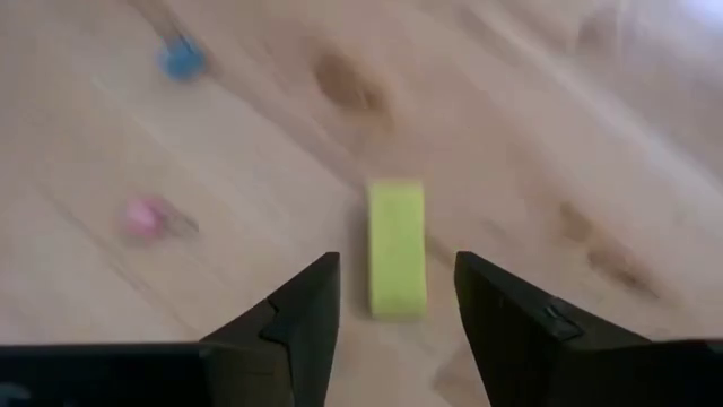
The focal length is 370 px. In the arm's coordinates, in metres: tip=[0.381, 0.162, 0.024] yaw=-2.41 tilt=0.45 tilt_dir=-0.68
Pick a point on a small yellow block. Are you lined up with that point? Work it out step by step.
Small yellow block: pixel (397, 249)
Going straight down, the gripper lands at: (402, 261)
Error right in the picture ≈ -0.002 m
Error up in the picture ≈ 0.004 m
Picture right, in the arm's axes = (cos(yaw), sin(yaw)) = (cos(-2.41), sin(-2.41)) = (-0.744, -0.668)
Picture up, in the arm's axes = (-sin(yaw), cos(yaw)) = (0.668, -0.744)
Move = error right × picture right + error up × picture up = -0.002 × (-0.744, -0.668) + 0.004 × (0.668, -0.744) = (0.004, -0.002) m
New position = tip + move = (0.381, 0.162) + (0.004, -0.002) = (0.385, 0.160) m
Length of the move = √(0.004² + (-0.002)²) = 0.004 m
Lined up (within 0.02 m)? 0.004 < 0.02, so yes
